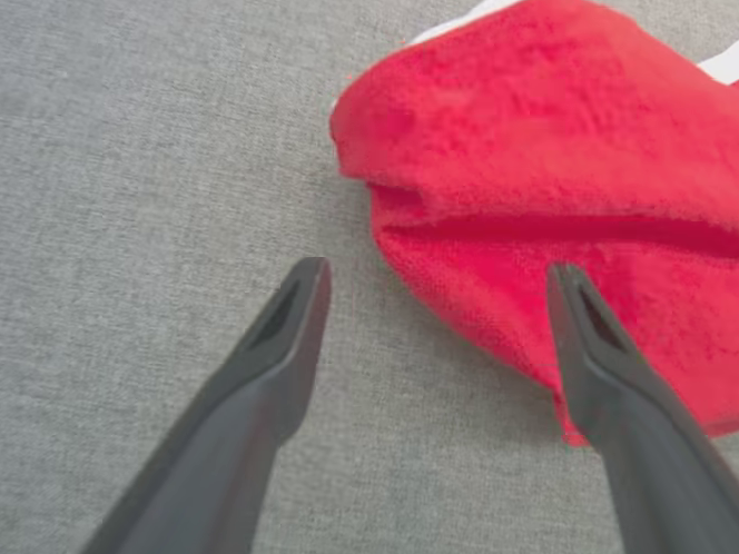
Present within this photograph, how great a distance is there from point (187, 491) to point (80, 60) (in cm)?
17.8

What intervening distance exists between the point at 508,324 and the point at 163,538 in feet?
0.323

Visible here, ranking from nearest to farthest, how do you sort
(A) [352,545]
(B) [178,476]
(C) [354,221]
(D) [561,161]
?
1. (B) [178,476]
2. (D) [561,161]
3. (A) [352,545]
4. (C) [354,221]

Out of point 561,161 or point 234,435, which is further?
point 561,161

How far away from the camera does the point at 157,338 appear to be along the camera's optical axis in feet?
0.548

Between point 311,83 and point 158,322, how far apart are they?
9.9cm

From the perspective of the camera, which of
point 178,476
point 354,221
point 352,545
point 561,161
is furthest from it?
point 354,221

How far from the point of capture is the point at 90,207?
6.89 inches

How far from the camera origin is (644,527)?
64 mm

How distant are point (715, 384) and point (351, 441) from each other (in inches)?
4.19

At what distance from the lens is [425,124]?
13.1 centimetres

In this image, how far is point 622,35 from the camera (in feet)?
0.424

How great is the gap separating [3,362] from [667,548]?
0.170 m

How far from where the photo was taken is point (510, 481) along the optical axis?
0.558ft

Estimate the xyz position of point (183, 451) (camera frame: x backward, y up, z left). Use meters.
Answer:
(-0.069, -0.021, 0.023)

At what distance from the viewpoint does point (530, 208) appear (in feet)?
0.432

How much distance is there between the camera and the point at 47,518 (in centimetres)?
15.6

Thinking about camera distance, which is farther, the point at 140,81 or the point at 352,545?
the point at 140,81

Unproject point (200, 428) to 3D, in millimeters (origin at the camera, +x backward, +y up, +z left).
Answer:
(-72, -19, 21)

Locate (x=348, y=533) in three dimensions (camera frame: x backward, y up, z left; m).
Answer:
(-0.164, -0.075, 0.006)

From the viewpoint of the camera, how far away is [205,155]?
0.606 ft

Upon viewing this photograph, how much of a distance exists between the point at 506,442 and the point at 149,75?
0.570 feet

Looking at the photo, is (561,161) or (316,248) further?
(316,248)
